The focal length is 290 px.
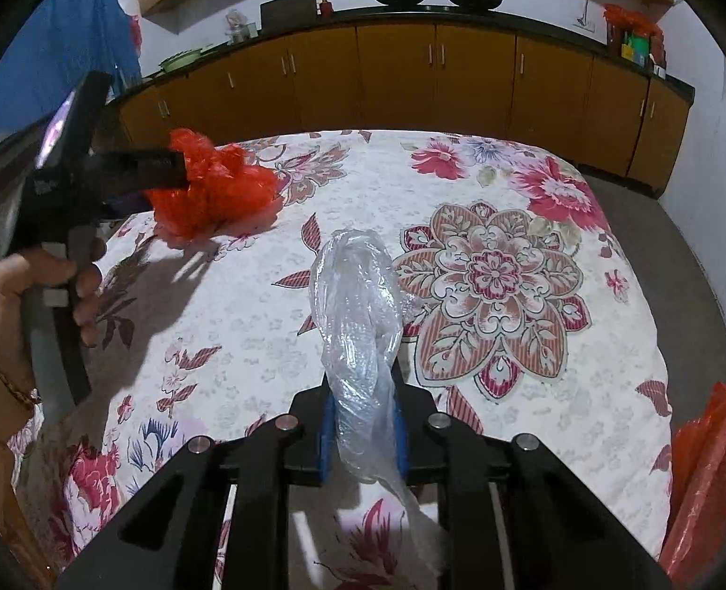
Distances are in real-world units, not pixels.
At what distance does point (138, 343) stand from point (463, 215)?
0.817 feet

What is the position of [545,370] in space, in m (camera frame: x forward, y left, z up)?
(0.117, -0.088, -0.037)

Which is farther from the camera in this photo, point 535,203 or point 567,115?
point 567,115

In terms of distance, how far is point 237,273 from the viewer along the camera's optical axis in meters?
0.183

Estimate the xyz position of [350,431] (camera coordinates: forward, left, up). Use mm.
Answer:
(91, 4, -46)

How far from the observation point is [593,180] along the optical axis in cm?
112.1

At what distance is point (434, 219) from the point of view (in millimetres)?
195

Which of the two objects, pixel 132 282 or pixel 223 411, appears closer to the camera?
pixel 223 411

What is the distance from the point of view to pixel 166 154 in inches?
5.44

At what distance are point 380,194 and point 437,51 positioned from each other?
130.8cm

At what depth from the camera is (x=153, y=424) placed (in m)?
0.117

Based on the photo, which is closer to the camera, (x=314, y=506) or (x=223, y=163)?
(x=314, y=506)

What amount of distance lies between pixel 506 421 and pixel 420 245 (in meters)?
0.117

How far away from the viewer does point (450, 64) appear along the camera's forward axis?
0.986 m

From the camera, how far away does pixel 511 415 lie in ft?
0.353

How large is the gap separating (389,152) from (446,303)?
190 millimetres

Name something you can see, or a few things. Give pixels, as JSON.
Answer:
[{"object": "clear plastic bag", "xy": [359, 308]}]

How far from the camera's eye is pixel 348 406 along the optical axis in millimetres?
92
